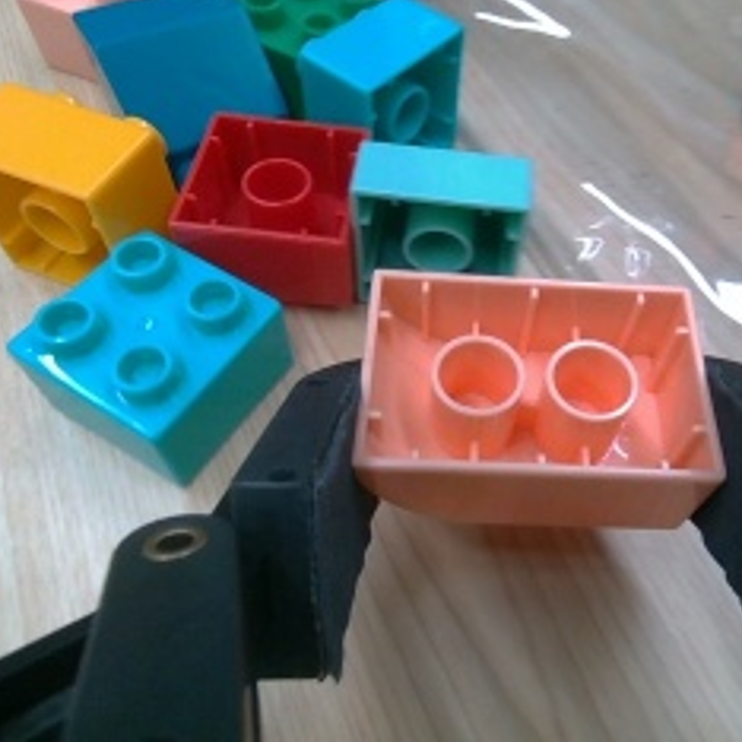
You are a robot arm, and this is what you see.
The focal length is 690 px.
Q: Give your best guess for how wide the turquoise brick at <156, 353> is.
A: 3.4 cm.
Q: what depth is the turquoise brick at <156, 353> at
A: 10.8 cm.
